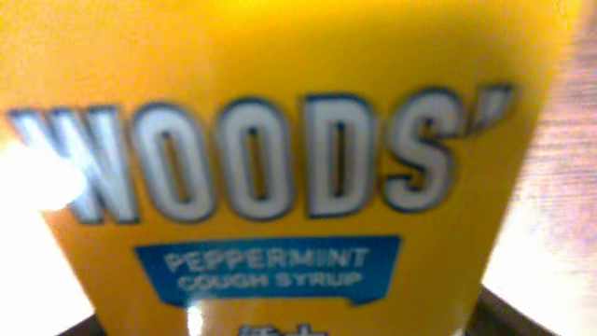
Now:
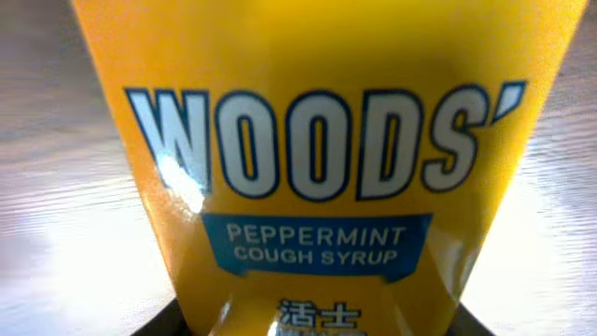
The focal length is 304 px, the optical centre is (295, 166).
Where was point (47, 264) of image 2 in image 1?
out of view
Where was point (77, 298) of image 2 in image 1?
out of view
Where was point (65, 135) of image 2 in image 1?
out of view
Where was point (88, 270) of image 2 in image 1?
out of view
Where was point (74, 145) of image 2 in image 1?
out of view
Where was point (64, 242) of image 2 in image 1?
out of view
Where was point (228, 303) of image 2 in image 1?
moved
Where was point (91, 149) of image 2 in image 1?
out of view
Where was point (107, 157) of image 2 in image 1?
out of view
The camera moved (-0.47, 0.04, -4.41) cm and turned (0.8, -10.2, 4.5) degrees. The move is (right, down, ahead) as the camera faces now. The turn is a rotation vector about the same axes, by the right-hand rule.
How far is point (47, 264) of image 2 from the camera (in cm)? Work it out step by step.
Match in image 1: out of view, so can't triangulate
Estimated depth: about 18.0 cm
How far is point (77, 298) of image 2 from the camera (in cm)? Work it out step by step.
Match in image 1: out of view, so can't triangulate
Estimated depth: about 19.2 cm
